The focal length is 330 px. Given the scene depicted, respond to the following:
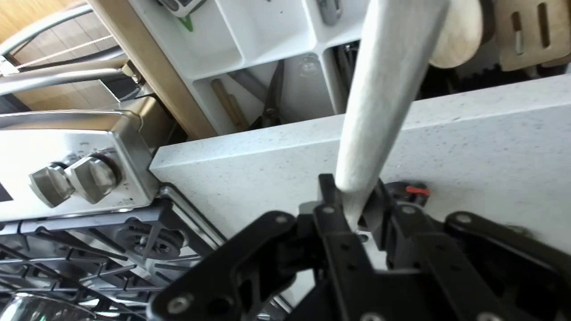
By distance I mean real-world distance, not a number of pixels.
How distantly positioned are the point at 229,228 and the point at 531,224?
0.412 metres

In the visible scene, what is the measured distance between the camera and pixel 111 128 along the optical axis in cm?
38.2

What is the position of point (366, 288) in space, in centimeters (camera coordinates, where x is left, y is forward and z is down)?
(-1.9, 7.9, 3.0)

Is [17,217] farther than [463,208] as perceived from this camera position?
Yes

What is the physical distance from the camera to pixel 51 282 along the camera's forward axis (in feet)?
2.398

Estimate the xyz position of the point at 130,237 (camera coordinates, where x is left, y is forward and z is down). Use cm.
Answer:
(24.2, 50.5, 11.6)

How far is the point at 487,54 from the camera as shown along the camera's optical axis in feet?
1.219

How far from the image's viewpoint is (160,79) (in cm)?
40.4

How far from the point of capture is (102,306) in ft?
2.761

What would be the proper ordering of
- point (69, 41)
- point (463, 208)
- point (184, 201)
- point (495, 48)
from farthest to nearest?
1. point (69, 41)
2. point (184, 201)
3. point (463, 208)
4. point (495, 48)

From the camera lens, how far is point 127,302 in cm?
78.1

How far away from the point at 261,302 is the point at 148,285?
2.107 feet

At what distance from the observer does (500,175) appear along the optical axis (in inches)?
13.88

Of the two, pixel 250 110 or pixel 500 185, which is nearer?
pixel 500 185

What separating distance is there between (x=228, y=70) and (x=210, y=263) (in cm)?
36.2

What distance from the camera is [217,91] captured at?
0.489 metres

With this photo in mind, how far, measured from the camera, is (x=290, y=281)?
12.3cm

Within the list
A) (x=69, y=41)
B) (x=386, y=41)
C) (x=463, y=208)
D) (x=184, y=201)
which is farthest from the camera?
(x=69, y=41)

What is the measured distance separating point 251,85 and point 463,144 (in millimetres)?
283

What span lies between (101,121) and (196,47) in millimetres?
154

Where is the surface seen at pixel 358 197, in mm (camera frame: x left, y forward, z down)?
(-33, 152, 16)

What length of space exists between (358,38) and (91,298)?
0.852m
